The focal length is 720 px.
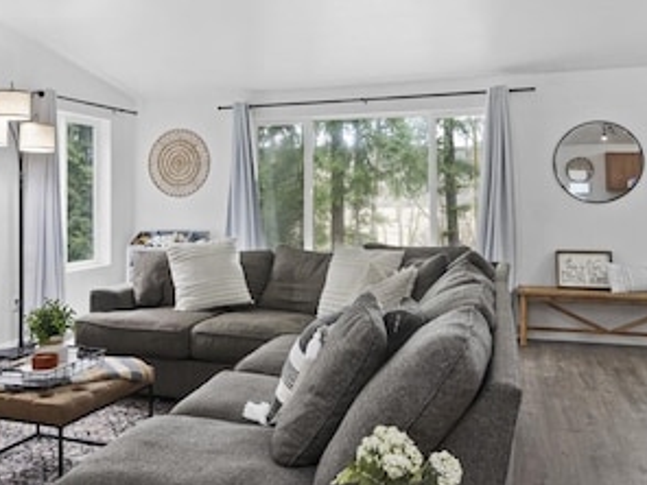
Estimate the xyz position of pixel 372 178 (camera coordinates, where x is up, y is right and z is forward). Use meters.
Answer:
(0.60, 0.43, 6.58)

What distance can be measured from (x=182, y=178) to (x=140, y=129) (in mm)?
669

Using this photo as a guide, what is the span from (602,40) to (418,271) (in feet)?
8.55

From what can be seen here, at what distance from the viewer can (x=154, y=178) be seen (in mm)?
6910

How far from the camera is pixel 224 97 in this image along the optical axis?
6.73 m

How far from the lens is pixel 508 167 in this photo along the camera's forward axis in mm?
5999

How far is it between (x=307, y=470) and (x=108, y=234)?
5127 mm

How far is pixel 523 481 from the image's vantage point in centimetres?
318

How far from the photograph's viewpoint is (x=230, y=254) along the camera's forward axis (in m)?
4.71

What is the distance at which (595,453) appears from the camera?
3554 mm

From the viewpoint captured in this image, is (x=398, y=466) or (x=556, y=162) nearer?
(x=398, y=466)

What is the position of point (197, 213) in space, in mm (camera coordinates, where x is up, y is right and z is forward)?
(292, -1229, 6823)

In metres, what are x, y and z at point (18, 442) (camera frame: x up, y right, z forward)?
(-0.94, -1.45, 3.33)

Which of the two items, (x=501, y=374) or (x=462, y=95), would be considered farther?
(x=462, y=95)

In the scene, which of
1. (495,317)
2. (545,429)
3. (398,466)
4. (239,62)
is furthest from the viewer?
(239,62)

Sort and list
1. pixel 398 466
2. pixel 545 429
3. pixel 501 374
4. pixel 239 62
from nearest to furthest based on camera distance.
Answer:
1. pixel 398 466
2. pixel 501 374
3. pixel 545 429
4. pixel 239 62

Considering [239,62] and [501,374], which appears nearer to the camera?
[501,374]

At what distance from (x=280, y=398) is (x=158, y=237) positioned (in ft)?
14.7

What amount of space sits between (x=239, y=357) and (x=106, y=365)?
94 cm

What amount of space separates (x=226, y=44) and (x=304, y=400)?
13.6 feet

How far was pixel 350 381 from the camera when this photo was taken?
1.93 metres

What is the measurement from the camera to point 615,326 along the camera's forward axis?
6.02 metres

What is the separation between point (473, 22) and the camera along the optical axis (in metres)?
5.05
